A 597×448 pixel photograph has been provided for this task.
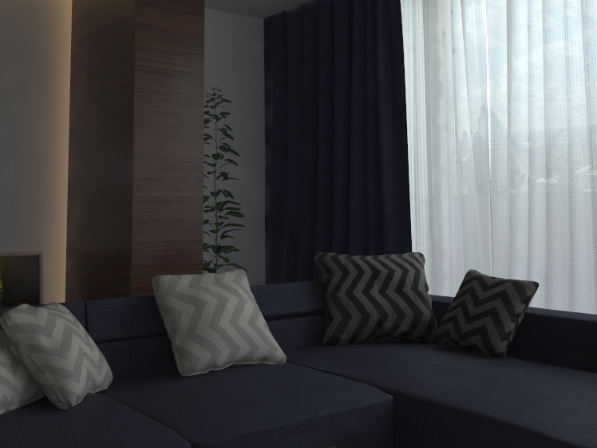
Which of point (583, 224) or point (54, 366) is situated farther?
point (583, 224)

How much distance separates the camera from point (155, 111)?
4068 mm

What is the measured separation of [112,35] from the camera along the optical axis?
13.9ft

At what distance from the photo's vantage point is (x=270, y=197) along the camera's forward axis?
5.72m

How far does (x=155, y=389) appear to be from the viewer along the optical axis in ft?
8.82

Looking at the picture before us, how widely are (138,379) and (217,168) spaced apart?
287 cm

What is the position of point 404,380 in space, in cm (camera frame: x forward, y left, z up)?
(275, -40, -59)

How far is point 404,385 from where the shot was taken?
2.71 m

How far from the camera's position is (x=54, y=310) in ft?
8.60

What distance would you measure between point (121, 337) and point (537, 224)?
2.29m

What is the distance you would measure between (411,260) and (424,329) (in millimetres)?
370

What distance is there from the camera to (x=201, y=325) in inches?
114

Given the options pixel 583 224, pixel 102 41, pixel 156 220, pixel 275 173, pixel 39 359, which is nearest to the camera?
pixel 39 359

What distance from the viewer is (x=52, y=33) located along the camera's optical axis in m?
4.84

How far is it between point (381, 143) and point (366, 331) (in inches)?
64.2

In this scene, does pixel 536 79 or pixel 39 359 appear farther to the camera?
pixel 536 79

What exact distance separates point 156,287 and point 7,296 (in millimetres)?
2163

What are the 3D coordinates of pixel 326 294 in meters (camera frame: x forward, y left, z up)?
(3.57, -0.14, -0.35)

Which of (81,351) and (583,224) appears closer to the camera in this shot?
(81,351)

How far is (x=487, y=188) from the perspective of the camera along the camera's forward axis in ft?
13.5

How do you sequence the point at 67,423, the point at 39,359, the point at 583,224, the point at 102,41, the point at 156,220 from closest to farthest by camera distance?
1. the point at 67,423
2. the point at 39,359
3. the point at 583,224
4. the point at 156,220
5. the point at 102,41

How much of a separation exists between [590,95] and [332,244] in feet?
7.34

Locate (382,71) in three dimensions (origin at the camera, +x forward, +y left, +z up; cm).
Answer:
(467, -57, 103)
